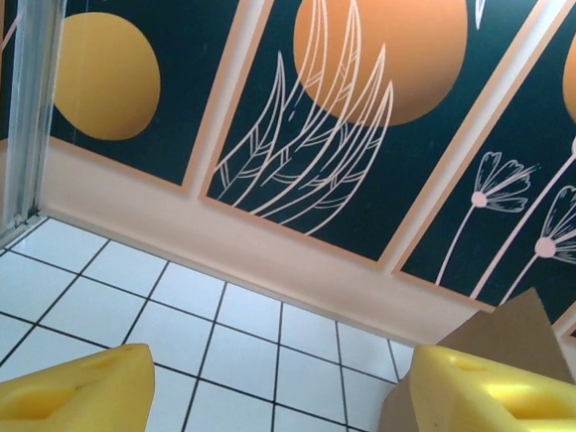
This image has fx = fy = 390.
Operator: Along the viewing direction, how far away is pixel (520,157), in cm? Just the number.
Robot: 58.5
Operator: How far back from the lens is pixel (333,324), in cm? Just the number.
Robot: 66.5
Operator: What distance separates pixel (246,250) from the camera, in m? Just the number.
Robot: 0.668
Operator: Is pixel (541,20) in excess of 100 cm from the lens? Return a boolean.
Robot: False
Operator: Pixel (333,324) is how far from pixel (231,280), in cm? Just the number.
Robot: 18.6
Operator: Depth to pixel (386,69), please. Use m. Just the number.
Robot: 0.539
